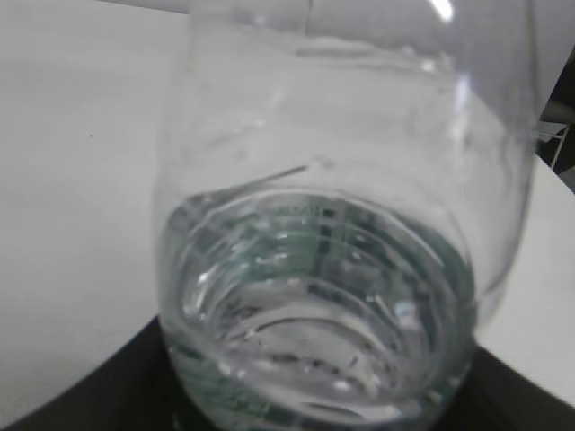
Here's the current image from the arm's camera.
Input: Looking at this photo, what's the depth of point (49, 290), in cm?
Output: About 17.6 centimeters
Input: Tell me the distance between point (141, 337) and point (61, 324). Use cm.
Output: About 8.8 centimeters
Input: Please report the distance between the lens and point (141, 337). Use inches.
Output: About 3.8 inches
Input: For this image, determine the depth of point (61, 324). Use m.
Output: About 0.164 meters
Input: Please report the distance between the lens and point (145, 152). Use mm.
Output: About 279 millimeters
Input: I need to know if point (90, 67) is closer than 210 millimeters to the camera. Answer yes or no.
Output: No
